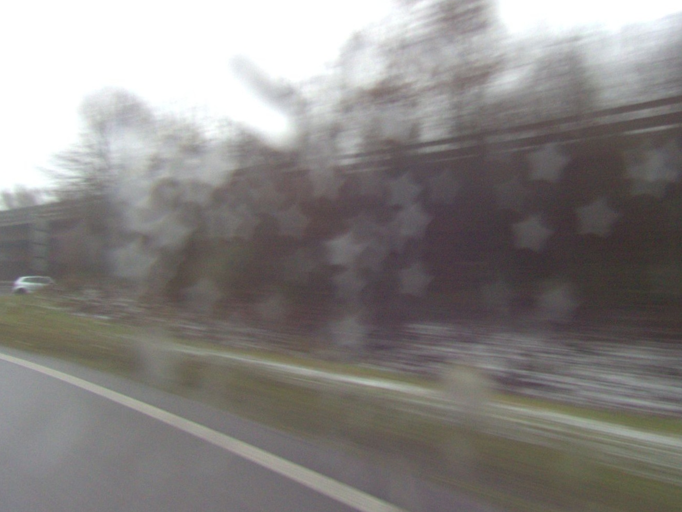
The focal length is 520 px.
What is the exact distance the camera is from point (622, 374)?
24.3ft

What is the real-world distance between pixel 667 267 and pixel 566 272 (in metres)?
1.90

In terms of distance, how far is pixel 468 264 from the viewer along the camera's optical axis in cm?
1254

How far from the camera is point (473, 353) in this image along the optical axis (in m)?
9.34

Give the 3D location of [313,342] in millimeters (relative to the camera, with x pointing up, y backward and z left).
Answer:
(-1963, -12066, 625)

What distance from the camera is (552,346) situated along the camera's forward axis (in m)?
8.69

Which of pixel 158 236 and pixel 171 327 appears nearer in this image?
pixel 171 327

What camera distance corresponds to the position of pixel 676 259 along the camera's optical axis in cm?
915

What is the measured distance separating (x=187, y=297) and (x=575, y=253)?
12482mm

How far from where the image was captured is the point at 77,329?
18.1 m

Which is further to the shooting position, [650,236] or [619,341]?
[650,236]

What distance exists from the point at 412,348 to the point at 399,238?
12.4 ft

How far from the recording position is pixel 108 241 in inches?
889

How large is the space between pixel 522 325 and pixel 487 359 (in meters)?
1.00

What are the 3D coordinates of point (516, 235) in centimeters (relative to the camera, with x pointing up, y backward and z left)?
(43, -1096, -379)

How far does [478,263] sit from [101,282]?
1709cm

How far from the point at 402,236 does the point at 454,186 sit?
6.94ft

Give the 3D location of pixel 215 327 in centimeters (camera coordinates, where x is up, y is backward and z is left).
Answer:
(-198, -1499, 352)

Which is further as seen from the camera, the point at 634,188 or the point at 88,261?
the point at 88,261

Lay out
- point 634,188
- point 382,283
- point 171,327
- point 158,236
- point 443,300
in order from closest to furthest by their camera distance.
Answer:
point 634,188 → point 443,300 → point 382,283 → point 171,327 → point 158,236

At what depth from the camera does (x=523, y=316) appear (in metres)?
9.81

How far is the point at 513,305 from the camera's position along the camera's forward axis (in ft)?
33.7

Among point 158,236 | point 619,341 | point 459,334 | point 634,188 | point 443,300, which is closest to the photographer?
point 619,341
